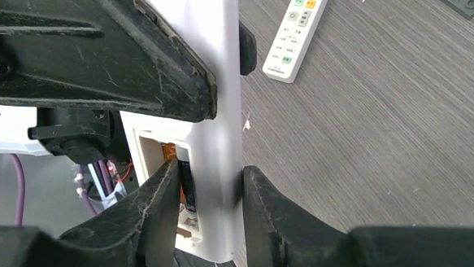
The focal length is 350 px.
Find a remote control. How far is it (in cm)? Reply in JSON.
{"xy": [306, 7], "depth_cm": 39.4}
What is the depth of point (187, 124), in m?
0.119
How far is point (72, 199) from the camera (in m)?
0.514
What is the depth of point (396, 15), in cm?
36.8
